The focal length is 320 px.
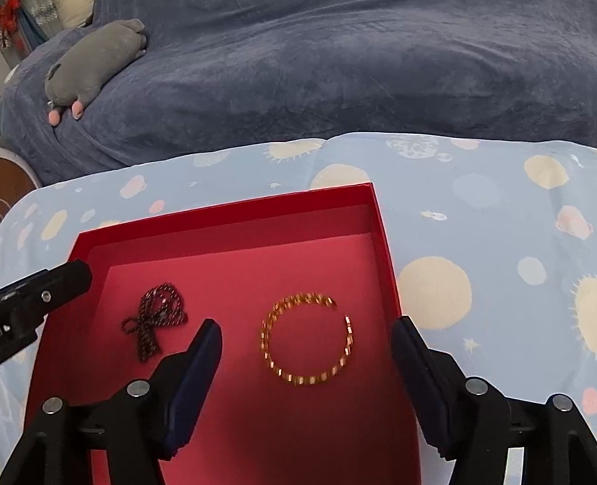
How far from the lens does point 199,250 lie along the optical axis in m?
0.240

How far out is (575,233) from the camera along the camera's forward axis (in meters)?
0.185

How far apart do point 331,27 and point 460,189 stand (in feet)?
2.122

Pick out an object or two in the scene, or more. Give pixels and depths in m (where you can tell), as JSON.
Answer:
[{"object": "pale blue cloth", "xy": [561, 219], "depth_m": 0.196}, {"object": "gold chain bracelet", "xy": [307, 342]}]

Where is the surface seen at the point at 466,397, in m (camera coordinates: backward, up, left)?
(-0.068, -0.041, -0.044)

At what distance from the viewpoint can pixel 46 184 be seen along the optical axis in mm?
915

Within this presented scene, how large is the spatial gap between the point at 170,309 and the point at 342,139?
0.224m

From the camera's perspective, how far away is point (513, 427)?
0.192 ft

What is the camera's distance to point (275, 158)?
30.7cm

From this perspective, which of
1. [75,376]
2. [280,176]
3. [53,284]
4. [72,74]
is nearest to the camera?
[53,284]

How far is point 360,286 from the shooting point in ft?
0.662

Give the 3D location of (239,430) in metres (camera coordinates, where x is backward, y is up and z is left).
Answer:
(-0.161, -0.110, 0.035)

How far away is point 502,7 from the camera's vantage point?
59.5cm

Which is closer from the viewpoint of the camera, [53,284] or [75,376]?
[53,284]

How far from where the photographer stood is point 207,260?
0.241 metres

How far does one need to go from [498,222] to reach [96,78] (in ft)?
3.631

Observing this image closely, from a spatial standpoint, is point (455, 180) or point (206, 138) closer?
point (455, 180)

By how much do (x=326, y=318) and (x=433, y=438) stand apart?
0.129 m
